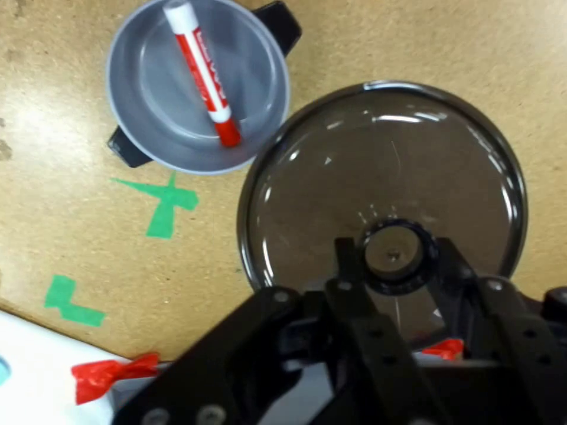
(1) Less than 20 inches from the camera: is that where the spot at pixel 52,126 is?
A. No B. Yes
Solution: B.
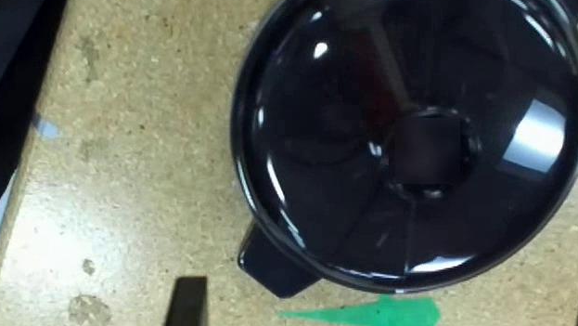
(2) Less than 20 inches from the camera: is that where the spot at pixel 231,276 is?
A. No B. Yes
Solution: B.
